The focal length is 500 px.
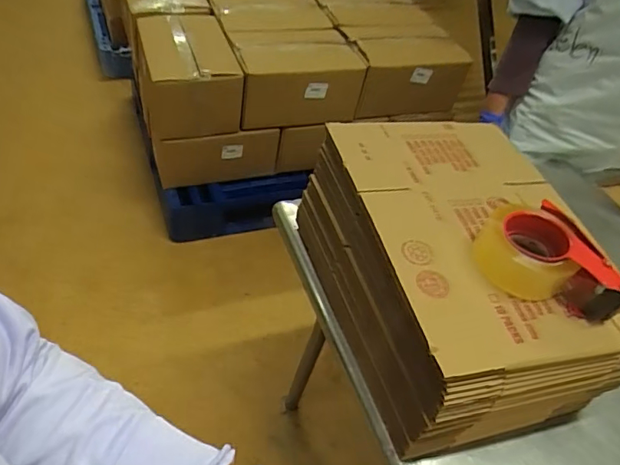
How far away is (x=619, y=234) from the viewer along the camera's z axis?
3.659ft

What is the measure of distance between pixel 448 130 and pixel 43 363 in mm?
699

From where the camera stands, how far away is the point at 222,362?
1537 millimetres

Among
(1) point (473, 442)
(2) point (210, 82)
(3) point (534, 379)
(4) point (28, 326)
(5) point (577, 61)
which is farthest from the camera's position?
(2) point (210, 82)

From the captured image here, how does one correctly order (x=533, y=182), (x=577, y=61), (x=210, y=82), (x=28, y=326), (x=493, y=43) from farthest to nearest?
(x=493, y=43), (x=210, y=82), (x=577, y=61), (x=533, y=182), (x=28, y=326)

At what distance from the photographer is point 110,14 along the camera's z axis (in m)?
2.27

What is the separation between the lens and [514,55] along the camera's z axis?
46.68 inches

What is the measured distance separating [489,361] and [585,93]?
2.618ft

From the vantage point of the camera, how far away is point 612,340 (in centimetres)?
60.0

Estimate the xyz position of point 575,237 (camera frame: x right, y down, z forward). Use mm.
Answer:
(308, 6, 611)

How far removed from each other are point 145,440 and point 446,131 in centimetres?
68.0

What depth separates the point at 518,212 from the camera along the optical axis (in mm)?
640

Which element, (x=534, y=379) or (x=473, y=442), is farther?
(x=473, y=442)

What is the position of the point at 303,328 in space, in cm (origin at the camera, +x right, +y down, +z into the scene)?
(-2.2, 30.1, 156.3)

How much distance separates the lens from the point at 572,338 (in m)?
0.59

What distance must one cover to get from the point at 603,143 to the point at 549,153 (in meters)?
0.10

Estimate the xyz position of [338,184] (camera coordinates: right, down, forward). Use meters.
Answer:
(0.040, -0.071, 0.741)

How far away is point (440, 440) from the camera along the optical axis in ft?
2.07

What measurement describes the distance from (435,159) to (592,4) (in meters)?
0.59

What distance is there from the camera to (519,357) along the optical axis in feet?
1.82

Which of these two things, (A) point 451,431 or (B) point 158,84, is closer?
(A) point 451,431

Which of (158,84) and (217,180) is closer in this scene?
(158,84)

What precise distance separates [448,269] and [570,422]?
1.056ft
